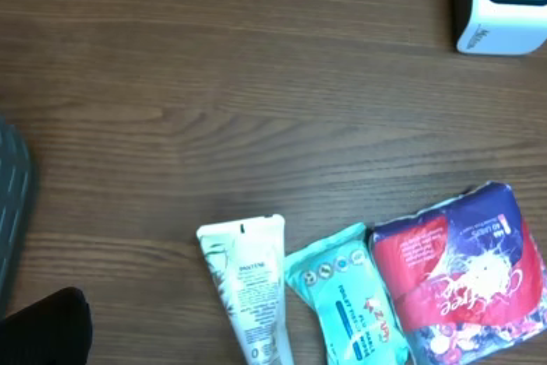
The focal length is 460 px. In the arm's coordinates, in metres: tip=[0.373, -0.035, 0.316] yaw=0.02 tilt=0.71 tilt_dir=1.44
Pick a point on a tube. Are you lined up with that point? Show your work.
Tube: at (242, 244)
Spot straight below the gripper: (274, 278)
Error right in the image ≈ -0.026 m
Error up in the image ≈ 0.027 m
Image right, in the arm's axes = (cos(yaw), sin(yaw)) = (cos(0.02), sin(0.02)) = (1.000, 0.020)
Image up, in the arm's axes = (-sin(yaw), cos(yaw)) = (-0.020, 1.000)
Move = error right · image right + error up · image up = -0.026 · (1.000, 0.020) + 0.027 · (-0.020, 1.000) = (-0.027, 0.026) m
Target = tip + move = (0.373, -0.035) + (-0.027, 0.026) = (0.346, -0.009) m
Length of the move = √((-0.027)² + 0.026²) = 0.037 m
Lined up (within 0.02 m)? 0.037 ≥ 0.02, so no
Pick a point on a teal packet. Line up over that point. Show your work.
Teal packet: at (333, 277)
Spot straight below the gripper: (274, 278)
Error right in the image ≈ 0.050 m
Error up in the image ≈ 0.000 m
Image right, in the arm's axes = (cos(yaw), sin(yaw)) = (cos(0.02), sin(0.02)) = (1.000, 0.020)
Image up, in the arm's axes = (-sin(yaw), cos(yaw)) = (-0.020, 1.000)
Move = error right · image right + error up · image up = 0.050 · (1.000, 0.020) + 0.000 · (-0.020, 1.000) = (0.050, 0.001) m
Target = tip + move = (0.373, -0.035) + (0.050, 0.001) = (0.423, -0.034) m
Length of the move = √(0.050² + 0.001²) = 0.050 m
Lined up already (within 0.02 m)? 0.050 ≥ 0.02, so no
